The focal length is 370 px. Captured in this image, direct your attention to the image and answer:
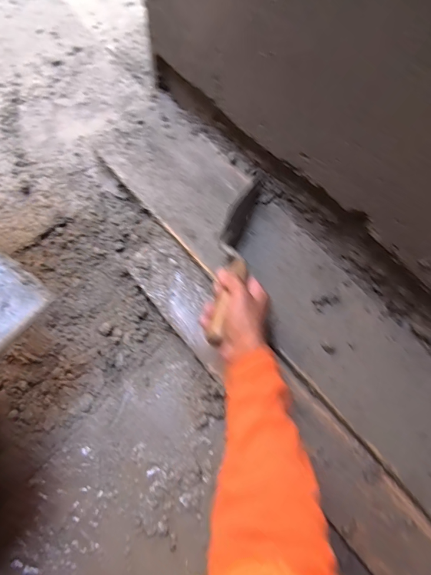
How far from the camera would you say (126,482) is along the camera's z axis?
519mm

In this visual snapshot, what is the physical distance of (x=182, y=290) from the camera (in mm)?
580

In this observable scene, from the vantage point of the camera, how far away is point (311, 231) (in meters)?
0.588

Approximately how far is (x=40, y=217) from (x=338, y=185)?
1.631ft

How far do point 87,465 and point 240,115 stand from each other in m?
0.547

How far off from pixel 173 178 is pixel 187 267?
16.1 cm

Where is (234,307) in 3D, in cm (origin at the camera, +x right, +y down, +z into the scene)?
(2.3, 2.4, 44.7)

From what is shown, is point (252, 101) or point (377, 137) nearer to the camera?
point (377, 137)

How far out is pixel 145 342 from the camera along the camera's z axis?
582 mm

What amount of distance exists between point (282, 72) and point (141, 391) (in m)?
0.473

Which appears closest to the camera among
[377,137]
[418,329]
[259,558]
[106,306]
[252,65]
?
[259,558]

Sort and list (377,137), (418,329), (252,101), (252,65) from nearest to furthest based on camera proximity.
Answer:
(377,137) < (252,65) < (252,101) < (418,329)

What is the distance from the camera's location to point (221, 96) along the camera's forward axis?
0.528m

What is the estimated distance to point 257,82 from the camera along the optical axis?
457mm

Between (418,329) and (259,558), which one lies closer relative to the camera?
(259,558)

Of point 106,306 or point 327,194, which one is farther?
point 106,306

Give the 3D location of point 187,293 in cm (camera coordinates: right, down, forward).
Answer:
(-4.4, 0.9, 58.0)

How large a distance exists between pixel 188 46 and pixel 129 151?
19.3 cm

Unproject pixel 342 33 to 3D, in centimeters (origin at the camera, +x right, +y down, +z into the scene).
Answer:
(12.0, -24.0, 34.5)

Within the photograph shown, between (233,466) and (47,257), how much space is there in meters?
0.468

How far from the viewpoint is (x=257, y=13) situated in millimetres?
395

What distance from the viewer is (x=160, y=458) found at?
53.4 centimetres

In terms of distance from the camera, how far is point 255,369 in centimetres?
39.9
